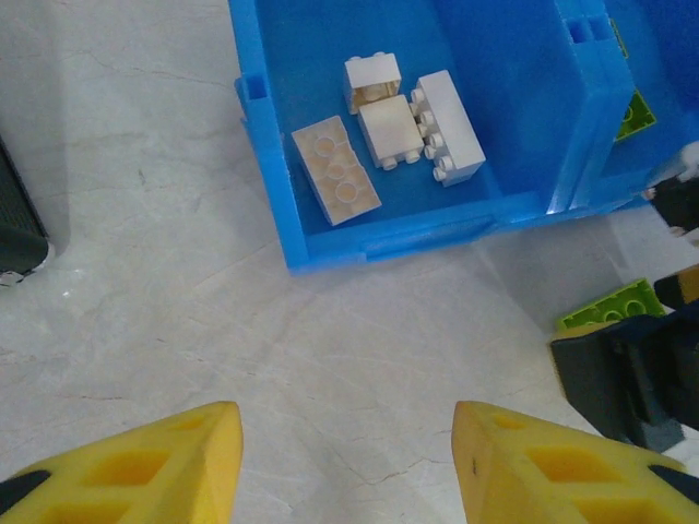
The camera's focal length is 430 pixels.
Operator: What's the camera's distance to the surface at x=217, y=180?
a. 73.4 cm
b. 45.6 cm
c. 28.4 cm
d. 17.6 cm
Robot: c
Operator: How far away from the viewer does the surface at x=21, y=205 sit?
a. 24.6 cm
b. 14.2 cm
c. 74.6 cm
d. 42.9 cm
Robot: a
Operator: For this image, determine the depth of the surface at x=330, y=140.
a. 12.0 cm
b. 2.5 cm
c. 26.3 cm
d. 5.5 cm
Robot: c
